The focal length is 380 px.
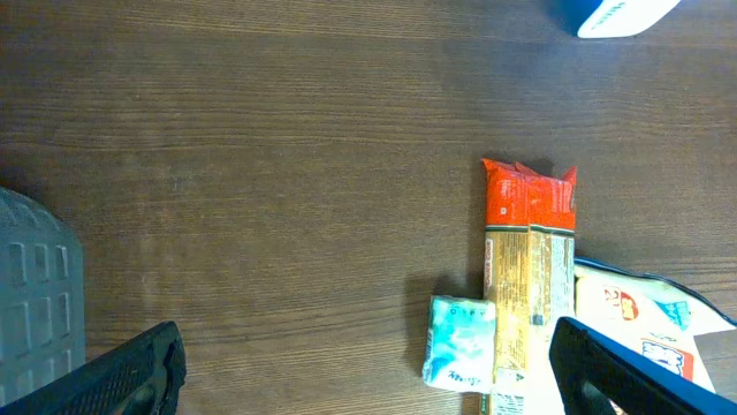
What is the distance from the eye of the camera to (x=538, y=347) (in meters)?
0.32

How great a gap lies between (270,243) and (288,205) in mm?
36

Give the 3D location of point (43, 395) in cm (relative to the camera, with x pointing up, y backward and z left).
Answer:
(-3.2, -6.4, 5.6)

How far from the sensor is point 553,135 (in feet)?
1.26

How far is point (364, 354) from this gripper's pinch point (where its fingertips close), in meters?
0.25

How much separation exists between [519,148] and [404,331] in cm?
21.3

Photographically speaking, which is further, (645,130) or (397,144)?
(645,130)

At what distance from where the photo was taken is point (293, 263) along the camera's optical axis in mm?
324

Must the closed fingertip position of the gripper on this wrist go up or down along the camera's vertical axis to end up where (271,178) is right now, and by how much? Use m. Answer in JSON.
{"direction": "up", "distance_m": 0.060}

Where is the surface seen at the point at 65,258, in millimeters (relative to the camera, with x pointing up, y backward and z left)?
(-36, -264, 218)

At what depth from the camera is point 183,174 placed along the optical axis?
1.037ft

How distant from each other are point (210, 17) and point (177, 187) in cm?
15.7

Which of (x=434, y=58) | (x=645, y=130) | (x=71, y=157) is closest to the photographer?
(x=71, y=157)

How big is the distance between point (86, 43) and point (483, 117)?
361mm

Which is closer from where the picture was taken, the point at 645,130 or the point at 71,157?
the point at 71,157

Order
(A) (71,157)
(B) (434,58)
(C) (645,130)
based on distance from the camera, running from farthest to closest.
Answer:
(C) (645,130)
(B) (434,58)
(A) (71,157)

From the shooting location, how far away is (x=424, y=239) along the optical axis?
34.8 centimetres

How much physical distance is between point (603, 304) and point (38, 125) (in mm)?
510

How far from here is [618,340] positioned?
0.34 m

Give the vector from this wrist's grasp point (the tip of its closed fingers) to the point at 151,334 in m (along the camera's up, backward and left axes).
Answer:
(0.004, 0.009, 0.050)

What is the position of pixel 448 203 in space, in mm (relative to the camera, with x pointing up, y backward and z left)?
(5, -356, -74)

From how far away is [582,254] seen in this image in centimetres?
37.6

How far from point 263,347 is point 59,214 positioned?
19.4 centimetres

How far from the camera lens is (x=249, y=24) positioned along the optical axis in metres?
0.34

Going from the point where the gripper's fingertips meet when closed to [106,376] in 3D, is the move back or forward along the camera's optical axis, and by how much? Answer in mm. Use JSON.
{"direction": "back", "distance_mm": 23}

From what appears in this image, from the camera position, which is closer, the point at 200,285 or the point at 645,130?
the point at 200,285

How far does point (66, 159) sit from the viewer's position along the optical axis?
0.987 feet
